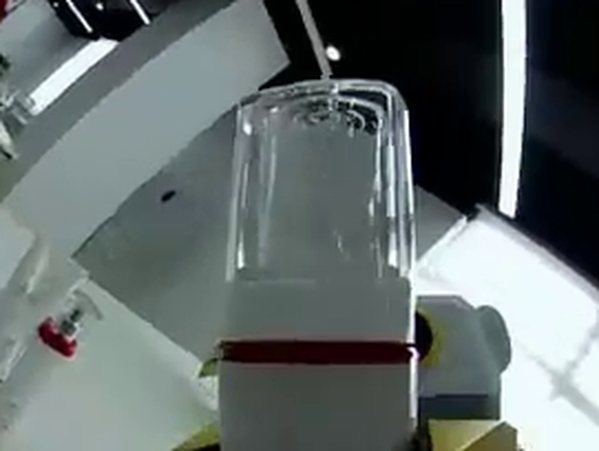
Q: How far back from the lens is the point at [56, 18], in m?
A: Its depth is about 5.284 metres.
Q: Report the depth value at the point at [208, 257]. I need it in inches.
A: Somewhere near 132.1 inches.
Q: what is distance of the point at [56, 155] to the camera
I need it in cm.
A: Roughly 257.0 centimetres.
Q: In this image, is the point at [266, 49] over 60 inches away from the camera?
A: yes
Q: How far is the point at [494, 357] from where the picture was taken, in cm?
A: 17.9 centimetres from the camera.
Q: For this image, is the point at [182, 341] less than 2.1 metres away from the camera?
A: no
